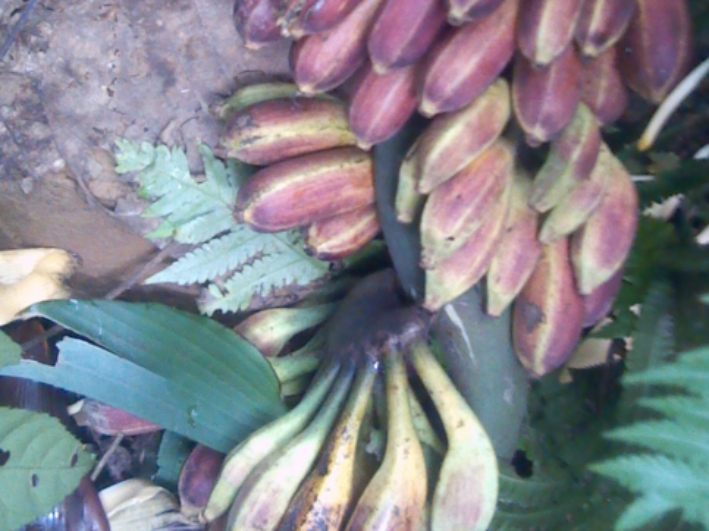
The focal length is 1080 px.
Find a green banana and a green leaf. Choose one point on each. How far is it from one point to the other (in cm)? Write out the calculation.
Green banana: at (382, 511), depth ≈ 58.7 cm
Green leaf: at (162, 368), depth ≈ 67.8 cm
Difference across the image ≈ 15.5 cm
Depth difference = 67.8 − 58.7 = 9.1 cm
Total distance = √(difference across the image² + depth difference²) = √(15.5² + 9.1²) = 18.0 cm
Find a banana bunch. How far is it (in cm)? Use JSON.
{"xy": [480, 81], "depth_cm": 55.6}
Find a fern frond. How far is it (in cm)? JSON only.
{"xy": [215, 231], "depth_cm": 67.2}
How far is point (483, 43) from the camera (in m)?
0.553
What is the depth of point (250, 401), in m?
0.669
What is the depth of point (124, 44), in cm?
66.5
